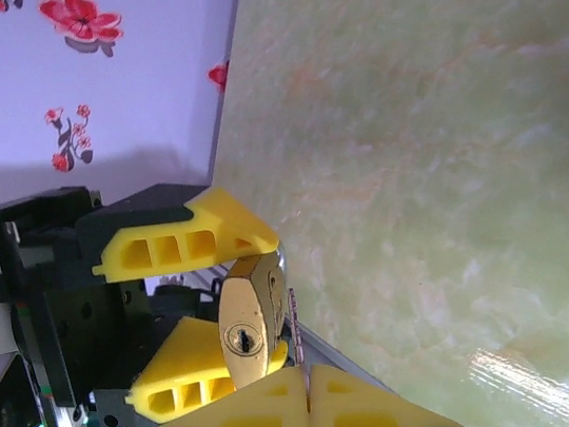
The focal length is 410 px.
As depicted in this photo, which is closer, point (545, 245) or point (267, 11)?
point (545, 245)

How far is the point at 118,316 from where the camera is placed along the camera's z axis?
0.630 feet

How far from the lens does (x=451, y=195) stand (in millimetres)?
290

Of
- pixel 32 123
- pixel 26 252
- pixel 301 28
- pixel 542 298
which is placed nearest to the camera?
pixel 26 252

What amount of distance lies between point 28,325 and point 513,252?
0.254 meters

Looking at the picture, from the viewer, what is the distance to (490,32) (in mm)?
276

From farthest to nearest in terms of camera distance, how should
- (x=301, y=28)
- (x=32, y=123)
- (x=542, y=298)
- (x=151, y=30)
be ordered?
(x=151, y=30), (x=32, y=123), (x=301, y=28), (x=542, y=298)

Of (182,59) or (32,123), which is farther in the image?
(182,59)

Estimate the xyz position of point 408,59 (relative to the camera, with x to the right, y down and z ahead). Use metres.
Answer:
(0.104, -0.128, 0.342)

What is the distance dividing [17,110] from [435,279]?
0.680 m

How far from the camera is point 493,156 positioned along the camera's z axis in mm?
265

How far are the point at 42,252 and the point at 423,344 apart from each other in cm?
25.6

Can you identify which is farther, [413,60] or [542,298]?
[413,60]

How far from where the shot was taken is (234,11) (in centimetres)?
79.6

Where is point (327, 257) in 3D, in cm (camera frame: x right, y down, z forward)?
(4.3, 4.5, 41.3)

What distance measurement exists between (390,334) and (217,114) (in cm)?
60.5

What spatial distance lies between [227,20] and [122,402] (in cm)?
77.1

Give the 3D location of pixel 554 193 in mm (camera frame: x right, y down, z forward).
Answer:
(155, -12, 229)

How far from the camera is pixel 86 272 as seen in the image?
0.480 feet

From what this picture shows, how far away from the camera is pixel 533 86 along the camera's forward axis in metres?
0.246

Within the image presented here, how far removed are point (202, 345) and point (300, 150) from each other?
0.325 meters

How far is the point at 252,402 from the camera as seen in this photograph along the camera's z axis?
7.3cm

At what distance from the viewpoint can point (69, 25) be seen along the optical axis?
676mm
